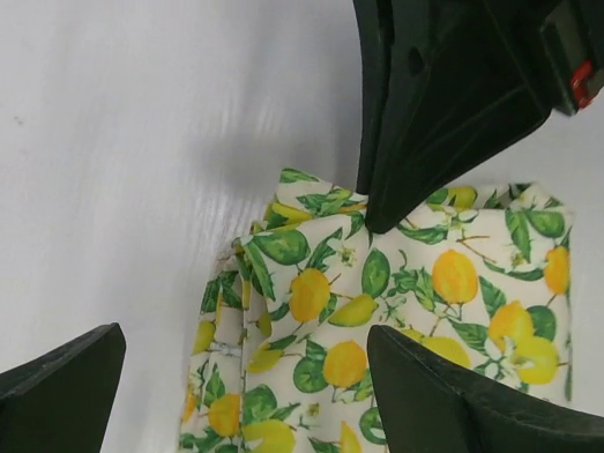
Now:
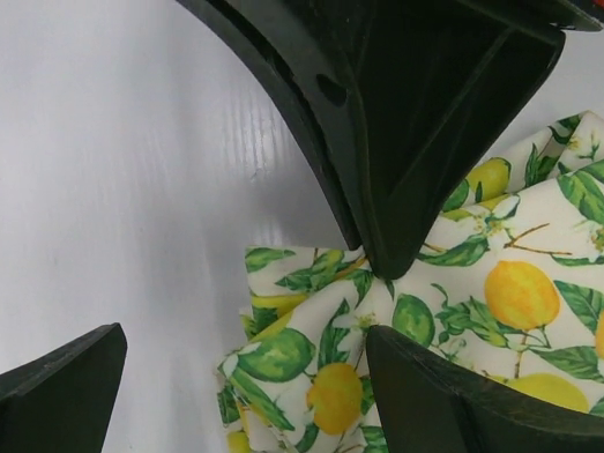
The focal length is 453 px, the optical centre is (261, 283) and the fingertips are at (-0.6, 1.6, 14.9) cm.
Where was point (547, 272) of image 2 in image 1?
[477, 268]
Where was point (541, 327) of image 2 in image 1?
[460, 304]
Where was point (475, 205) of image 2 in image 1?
[448, 206]
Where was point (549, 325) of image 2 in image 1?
[465, 304]
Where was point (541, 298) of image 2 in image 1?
[467, 284]
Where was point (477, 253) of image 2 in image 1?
[438, 238]
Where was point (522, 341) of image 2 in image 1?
[444, 310]
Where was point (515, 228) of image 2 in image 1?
[468, 231]
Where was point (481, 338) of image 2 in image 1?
[417, 299]
